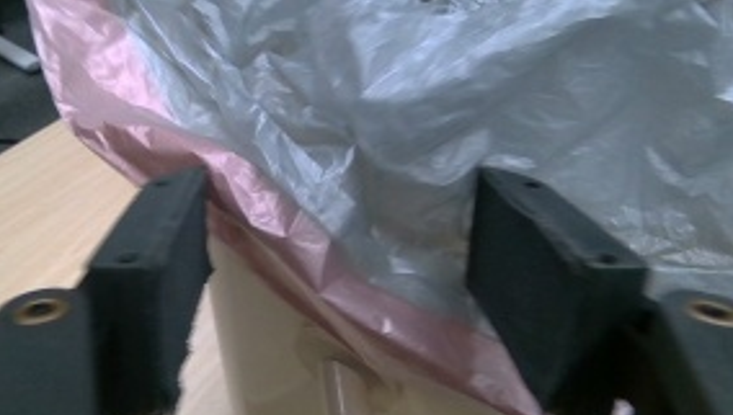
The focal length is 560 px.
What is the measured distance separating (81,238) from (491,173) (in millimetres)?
470

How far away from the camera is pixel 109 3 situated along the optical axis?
0.145 m

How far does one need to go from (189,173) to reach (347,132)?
34mm

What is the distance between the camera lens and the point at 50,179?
0.528m

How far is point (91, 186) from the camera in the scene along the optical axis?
528 mm

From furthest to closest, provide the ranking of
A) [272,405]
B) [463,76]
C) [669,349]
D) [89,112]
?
[272,405] → [89,112] → [463,76] → [669,349]

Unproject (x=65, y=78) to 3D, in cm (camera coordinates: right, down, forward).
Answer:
(-8.0, -3.4, 13.8)

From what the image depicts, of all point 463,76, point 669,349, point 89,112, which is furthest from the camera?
point 89,112

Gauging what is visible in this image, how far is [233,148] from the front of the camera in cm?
12.0

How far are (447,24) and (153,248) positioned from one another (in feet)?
0.238

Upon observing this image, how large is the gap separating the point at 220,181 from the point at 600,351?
7.4cm

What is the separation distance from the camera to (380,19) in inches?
4.87

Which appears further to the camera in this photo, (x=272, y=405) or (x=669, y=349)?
(x=272, y=405)

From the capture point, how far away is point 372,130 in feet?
0.352

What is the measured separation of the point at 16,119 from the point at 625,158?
5.980 feet

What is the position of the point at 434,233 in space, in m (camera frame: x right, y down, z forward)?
(0.014, 0.005, 0.118)

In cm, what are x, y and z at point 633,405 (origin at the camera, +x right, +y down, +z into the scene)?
(3.4, 2.5, 7.8)

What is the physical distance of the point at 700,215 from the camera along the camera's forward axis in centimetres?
12.2

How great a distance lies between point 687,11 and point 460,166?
4.8 centimetres

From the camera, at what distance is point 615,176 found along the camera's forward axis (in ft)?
0.391

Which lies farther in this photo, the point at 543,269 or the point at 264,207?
the point at 264,207

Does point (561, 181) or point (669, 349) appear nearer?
point (669, 349)

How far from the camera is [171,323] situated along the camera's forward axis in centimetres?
7.9
